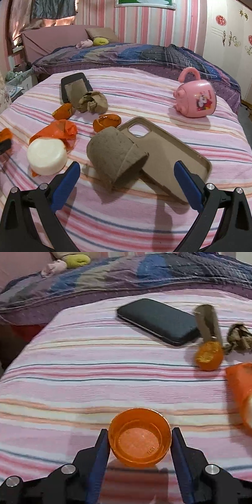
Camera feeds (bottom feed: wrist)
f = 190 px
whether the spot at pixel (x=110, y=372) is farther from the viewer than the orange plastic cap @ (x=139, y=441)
yes

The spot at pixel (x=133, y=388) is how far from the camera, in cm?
19.9 cm

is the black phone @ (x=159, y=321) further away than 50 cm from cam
no

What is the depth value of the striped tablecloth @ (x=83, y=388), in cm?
20.8 cm

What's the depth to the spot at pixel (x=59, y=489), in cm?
6.1 cm

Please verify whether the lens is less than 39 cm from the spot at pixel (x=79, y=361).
yes

